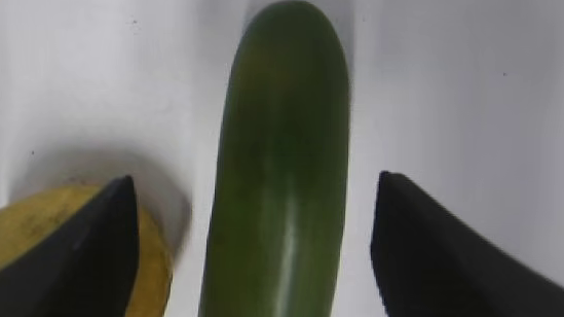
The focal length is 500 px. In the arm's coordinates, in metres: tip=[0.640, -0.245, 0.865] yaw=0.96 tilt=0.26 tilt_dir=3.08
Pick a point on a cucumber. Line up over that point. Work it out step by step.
Cucumber: at (275, 227)
Going straight down, the gripper lands at: (265, 170)
Offset right in the picture ≈ 0.003 m
Offset up in the picture ≈ -0.016 m
Picture right, in the arm's axes = (cos(yaw), sin(yaw)) = (cos(0.96), sin(0.96)) = (0.574, 0.819)
Picture up, in the arm's axes = (-sin(yaw), cos(yaw)) = (-0.819, 0.574)
Move = offset right · picture right + offset up · picture up = 0.003 · (0.574, 0.819) + (-0.016) · (-0.819, 0.574) = (0.015, -0.007) m
Target = tip + move = (0.640, -0.245) + (0.015, -0.007) = (0.655, -0.252) m
Distance to move = √(0.015² + (-0.007)²) = 0.017 m
Lined up before moving (within 0.02 m)? 0.017 < 0.02, so yes
